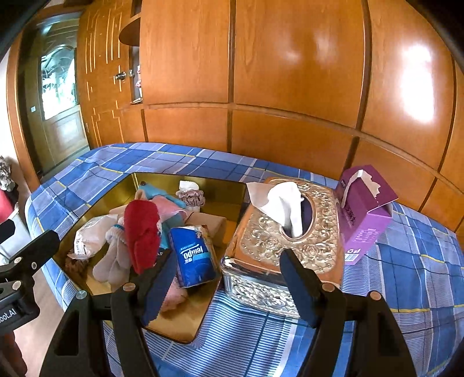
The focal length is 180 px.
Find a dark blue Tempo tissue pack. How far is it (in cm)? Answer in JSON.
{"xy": [197, 263], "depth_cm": 20.1}
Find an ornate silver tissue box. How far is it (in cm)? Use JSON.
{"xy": [253, 280], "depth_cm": 14.8}
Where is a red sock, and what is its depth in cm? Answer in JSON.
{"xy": [141, 214], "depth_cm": 21.1}
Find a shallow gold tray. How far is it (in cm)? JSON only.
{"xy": [179, 325], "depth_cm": 17.6}
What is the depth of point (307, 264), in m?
0.14
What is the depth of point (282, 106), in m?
0.43
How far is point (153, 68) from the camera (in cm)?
47.3
